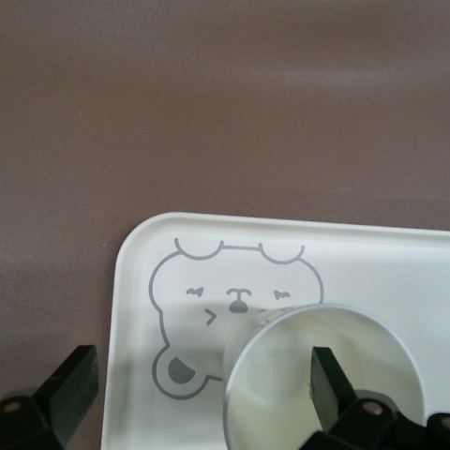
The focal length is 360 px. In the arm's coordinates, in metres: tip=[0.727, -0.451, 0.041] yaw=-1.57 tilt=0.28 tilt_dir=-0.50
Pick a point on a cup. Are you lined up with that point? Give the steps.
Cup: pixel (268, 407)
Spot straight below the gripper: (198, 350)
Offset right in the image: about 0.040 m
Offset up in the image: about -0.033 m
Image right, in the arm's axes = (cos(yaw), sin(yaw)) = (cos(-1.57), sin(-1.57)) = (0.001, -1.000)
Image up, in the arm's axes = (-sin(yaw), cos(yaw)) = (1.000, 0.001)
Move = offset right * image right + offset up * image up = 0.040 * (0.001, -1.000) + (-0.033) * (1.000, 0.001) = (-0.033, -0.040) m
Target = tip + move = (0.727, -0.451) + (-0.033, -0.040) = (0.694, -0.491) m
Distance to move = sqrt((-0.033)^2 + (-0.040)^2) = 0.052 m
Lined up (within 0.02 m)? 0.052 >= 0.02, so no
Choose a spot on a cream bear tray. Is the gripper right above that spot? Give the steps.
Cream bear tray: pixel (193, 272)
Spot straight below the gripper: (198, 350)
Offset right in the image: about -0.003 m
Offset up in the image: about 0.044 m
Image right, in the arm's axes = (cos(yaw), sin(yaw)) = (cos(-1.57), sin(-1.57)) = (0.001, -1.000)
Image up, in the arm's axes = (-sin(yaw), cos(yaw)) = (1.000, 0.001)
Move = offset right * image right + offset up * image up = -0.003 * (0.001, -1.000) + 0.044 * (1.000, 0.001) = (0.044, 0.003) m
Target = tip + move = (0.727, -0.451) + (0.044, 0.003) = (0.771, -0.448) m
Distance to move = sqrt(0.044^2 + 0.003^2) = 0.044 m
Lined up (within 0.02 m)? 0.044 >= 0.02, so no
